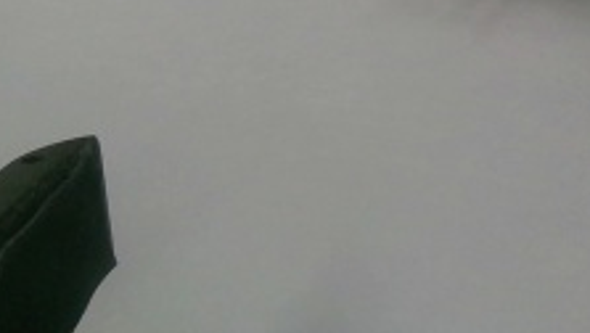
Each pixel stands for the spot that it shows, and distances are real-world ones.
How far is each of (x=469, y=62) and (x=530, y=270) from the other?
0.499 feet

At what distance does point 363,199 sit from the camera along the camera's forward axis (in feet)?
0.753

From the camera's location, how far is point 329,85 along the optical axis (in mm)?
293

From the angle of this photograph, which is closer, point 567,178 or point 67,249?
point 67,249

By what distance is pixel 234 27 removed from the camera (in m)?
0.331

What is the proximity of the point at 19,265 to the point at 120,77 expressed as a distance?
0.225 meters

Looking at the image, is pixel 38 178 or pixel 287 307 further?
pixel 287 307

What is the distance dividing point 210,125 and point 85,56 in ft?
0.283

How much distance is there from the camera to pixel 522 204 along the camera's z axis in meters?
0.234

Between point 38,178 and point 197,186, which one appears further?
point 197,186

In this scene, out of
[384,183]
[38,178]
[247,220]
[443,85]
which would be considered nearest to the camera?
[38,178]

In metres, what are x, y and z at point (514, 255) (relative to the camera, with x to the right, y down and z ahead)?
(0.082, 0.033, 0.213)

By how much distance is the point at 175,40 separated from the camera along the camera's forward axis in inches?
12.39

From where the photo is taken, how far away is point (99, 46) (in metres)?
0.303

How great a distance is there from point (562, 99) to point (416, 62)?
8.0 centimetres

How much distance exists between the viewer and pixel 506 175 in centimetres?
24.8

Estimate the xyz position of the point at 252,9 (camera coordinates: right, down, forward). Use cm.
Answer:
(-2.6, -9.8, 35.4)

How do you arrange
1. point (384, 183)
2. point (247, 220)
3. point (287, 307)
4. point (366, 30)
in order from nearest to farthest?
1. point (287, 307)
2. point (247, 220)
3. point (384, 183)
4. point (366, 30)

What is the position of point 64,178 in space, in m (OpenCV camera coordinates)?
(-0.032, 0.002, 0.082)

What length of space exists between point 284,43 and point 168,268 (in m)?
0.168

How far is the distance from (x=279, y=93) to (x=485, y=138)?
102 millimetres

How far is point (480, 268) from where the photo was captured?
0.207 meters

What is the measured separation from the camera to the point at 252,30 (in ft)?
1.087
